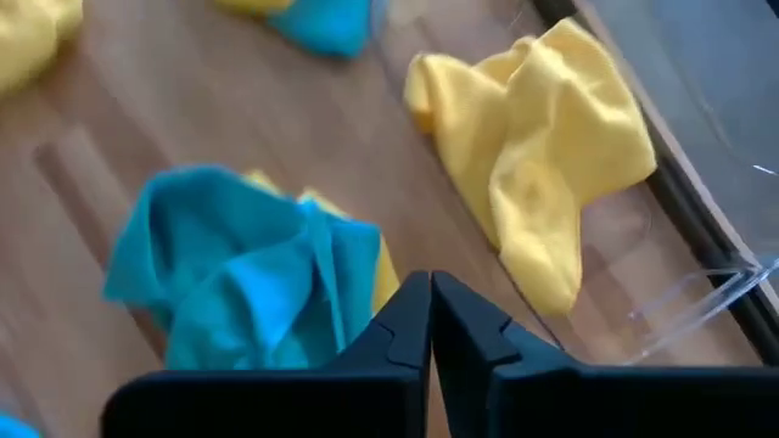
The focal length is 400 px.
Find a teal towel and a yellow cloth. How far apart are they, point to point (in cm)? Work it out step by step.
Teal towel: at (325, 24), depth ≈ 29.0 cm
Yellow cloth: at (531, 119), depth ≈ 27.2 cm
Difference in the image plane ≈ 16.3 cm
Depth difference = 29.0 - 27.2 = 1.8 cm
Total distance = √(difference in the image plane² + depth difference²) = √(16.3² + 1.8²) = 16.4 cm
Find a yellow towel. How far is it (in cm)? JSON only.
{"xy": [39, 22], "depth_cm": 27.8}
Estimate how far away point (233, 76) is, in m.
0.311
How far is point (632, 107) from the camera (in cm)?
27.6
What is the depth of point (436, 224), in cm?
31.7
